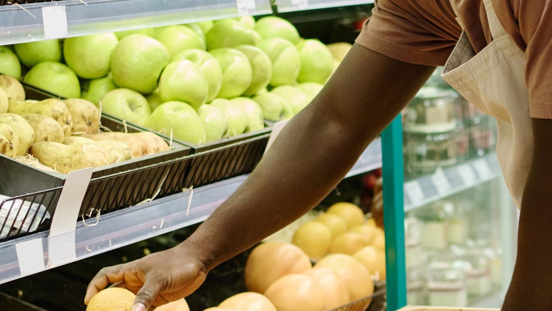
Real size comparison: the blank price tag at pixel (68, 217) versus the green apple at pixel (178, 122). Which is bigger?

The blank price tag.

Which lies at the greater depth: the blank price tag at pixel (68, 217) or the green apple at pixel (178, 122)?

The green apple.

